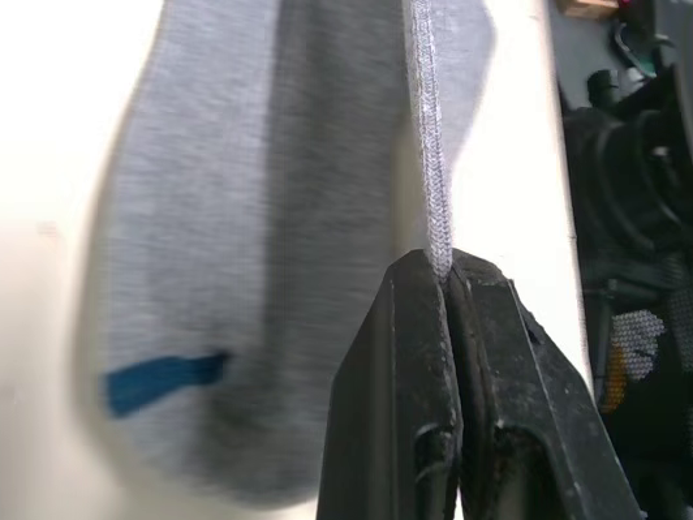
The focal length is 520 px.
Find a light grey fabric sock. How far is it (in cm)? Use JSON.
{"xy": [249, 243], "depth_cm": 13.4}
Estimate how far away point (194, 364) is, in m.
0.117
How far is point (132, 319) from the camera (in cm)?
11.7
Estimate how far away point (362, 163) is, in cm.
15.9
